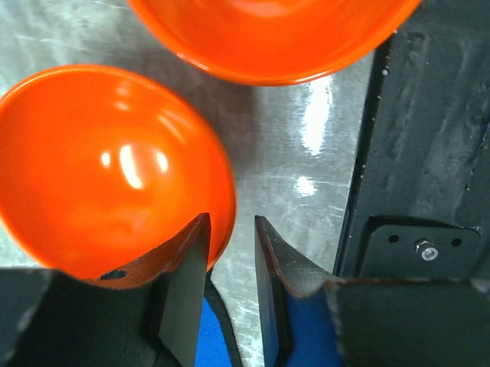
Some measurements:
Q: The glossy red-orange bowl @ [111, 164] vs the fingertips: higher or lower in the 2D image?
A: higher
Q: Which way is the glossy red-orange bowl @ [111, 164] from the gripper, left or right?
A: left
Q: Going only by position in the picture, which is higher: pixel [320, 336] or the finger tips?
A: the finger tips
